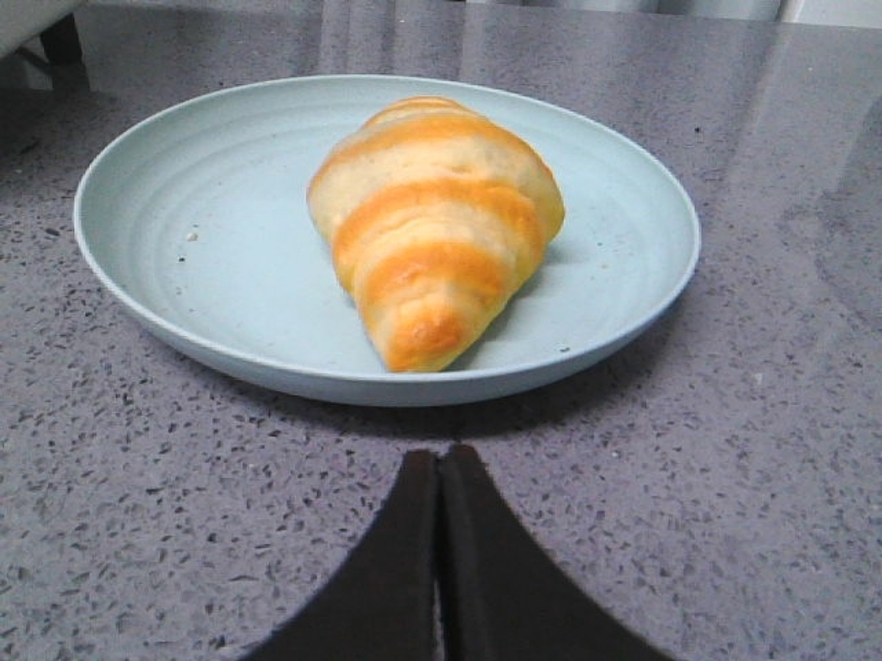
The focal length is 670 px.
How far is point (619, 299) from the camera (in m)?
0.224
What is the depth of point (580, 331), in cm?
21.3
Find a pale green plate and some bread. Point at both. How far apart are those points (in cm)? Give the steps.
Pale green plate: at (208, 295), depth ≈ 21.4 cm
Bread: at (434, 227), depth ≈ 19.2 cm
Difference across the image ≈ 7.4 cm
Depth difference = 21.4 - 19.2 = 2.2 cm
Straight-line distance = √(difference across the image² + depth difference²) = √(7.4² + 2.2²) = 7.7 cm
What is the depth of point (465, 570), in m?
0.077
